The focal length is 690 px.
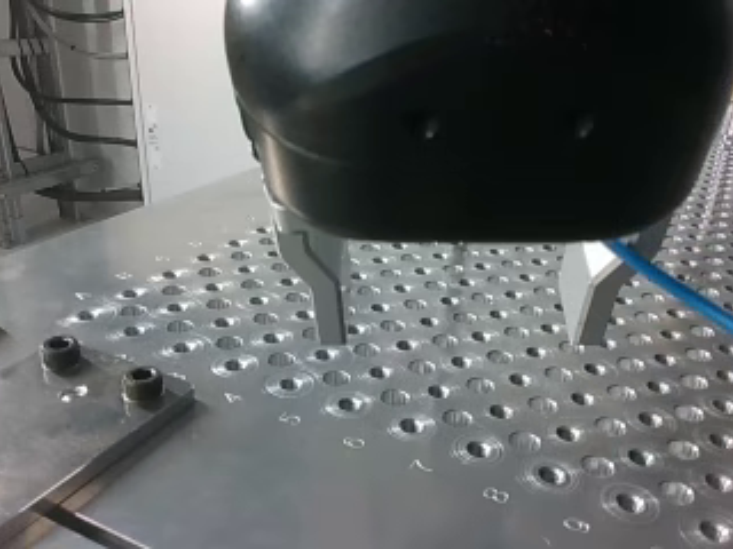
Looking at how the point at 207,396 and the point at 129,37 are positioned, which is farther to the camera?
the point at 129,37

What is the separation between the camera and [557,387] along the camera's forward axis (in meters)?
0.215

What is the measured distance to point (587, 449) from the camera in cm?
18.8

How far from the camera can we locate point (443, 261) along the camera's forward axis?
0.302 metres

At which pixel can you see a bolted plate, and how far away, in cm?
(56,401), 19.0 cm

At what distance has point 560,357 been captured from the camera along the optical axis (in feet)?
0.761

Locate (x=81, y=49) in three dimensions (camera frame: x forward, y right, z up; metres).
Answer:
(1.969, -0.771, 0.612)

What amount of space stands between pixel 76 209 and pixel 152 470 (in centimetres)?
208.8

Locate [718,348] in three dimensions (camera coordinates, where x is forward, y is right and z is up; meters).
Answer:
(0.245, 0.127, -0.027)

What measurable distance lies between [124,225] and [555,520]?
9.21 inches

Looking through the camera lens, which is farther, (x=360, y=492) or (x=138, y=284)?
(x=138, y=284)

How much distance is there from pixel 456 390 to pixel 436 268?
0.092 meters

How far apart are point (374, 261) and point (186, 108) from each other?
1.418 metres

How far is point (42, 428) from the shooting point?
17.9 cm

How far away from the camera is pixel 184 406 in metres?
0.196

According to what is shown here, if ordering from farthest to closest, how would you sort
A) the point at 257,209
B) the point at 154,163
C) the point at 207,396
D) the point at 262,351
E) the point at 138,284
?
the point at 154,163 → the point at 257,209 → the point at 138,284 → the point at 262,351 → the point at 207,396

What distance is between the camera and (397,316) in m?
0.254

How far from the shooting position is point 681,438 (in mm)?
195
